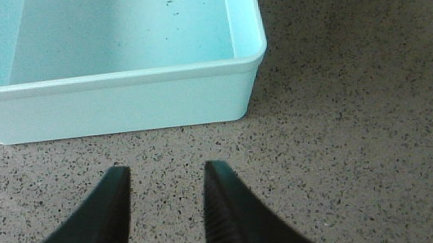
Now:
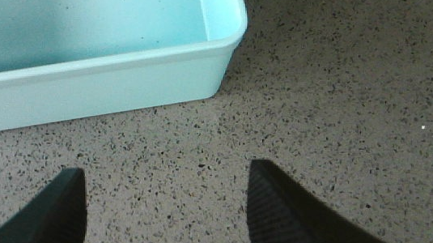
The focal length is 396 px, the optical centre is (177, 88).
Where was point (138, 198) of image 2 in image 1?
[164, 202]
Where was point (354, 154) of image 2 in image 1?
[358, 172]
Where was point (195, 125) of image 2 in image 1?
[216, 142]
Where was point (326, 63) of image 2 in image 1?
[334, 94]
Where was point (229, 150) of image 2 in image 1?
[246, 164]
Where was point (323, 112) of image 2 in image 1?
[331, 136]
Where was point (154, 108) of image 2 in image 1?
[182, 127]
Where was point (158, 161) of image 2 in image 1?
[183, 171]
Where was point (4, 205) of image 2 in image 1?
[49, 201]
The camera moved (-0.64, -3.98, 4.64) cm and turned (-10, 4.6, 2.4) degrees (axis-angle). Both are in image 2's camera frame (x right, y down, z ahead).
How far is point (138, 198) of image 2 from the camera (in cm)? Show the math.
Same point in image 1: (164, 202)
Lens distortion: small
Without the rotation = (164, 202) rotated by (10, -4.6, -2.4) degrees = (136, 132)
Shift in y = 132 - 198 = -66 px
Pixels from centre = 132 - 88 = 44 px
Depth = (focal length · move down - pixels from centre · move ahead) / shift = (396 · (-3.98) - 44 · 4.64) / (-66) = (-1576.08 - 204.16) / (-66) = -1780.24 / (-66) = 27.0 cm
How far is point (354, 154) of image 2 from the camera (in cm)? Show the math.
Same point in image 1: (358, 172)
Lens distortion: small
Without the rotation = (358, 172) rotated by (10, -4.6, -2.4) degrees = (320, 94)
Shift in y = 94 - 154 = -60 px
Pixels from centre = 94 - 88 = 6 px
Depth = (focal length · move down - pixels from centre · move ahead) / shift = (396 · (-3.98) - 6 · 4.64) / (-60) = (-1576.08 - 27.84) / (-60) = -1603.92 / (-60) = 26.7 cm
